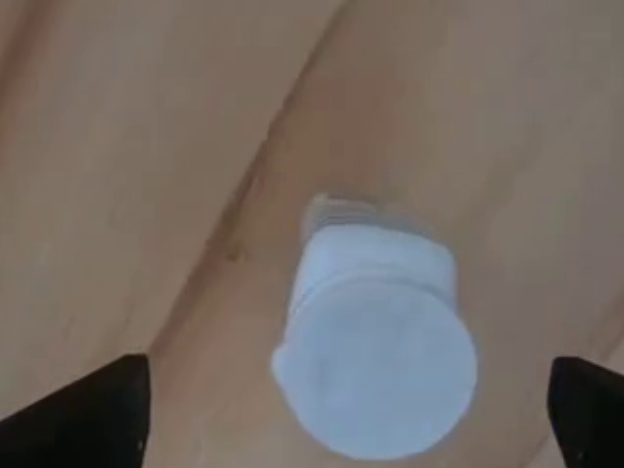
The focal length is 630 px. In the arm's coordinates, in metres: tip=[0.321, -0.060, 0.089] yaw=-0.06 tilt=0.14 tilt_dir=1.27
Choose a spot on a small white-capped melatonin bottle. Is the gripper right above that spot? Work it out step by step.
Small white-capped melatonin bottle: pixel (373, 348)
Spot straight below the gripper: (351, 358)
Gap right in the picture: about 0.004 m
Gap up in the picture: about 0.002 m
Picture right, in the arm's axes = (cos(yaw), sin(yaw)) = (cos(-0.06), sin(-0.06)) = (0.998, -0.060)
Picture up, in the arm's axes = (-sin(yaw), cos(yaw)) = (0.060, 0.998)
Move = gap right * picture right + gap up * picture up = 0.004 * (0.998, -0.060) + 0.002 * (0.060, 0.998) = (0.004, 0.002) m
New position = tip + move = (0.321, -0.060) + (0.004, 0.002) = (0.325, -0.058) m
Length of the move = sqrt(0.004^2 + 0.002^2) = 0.004 m
Lined up (within 0.02 m)? 0.004 < 0.02, so yes
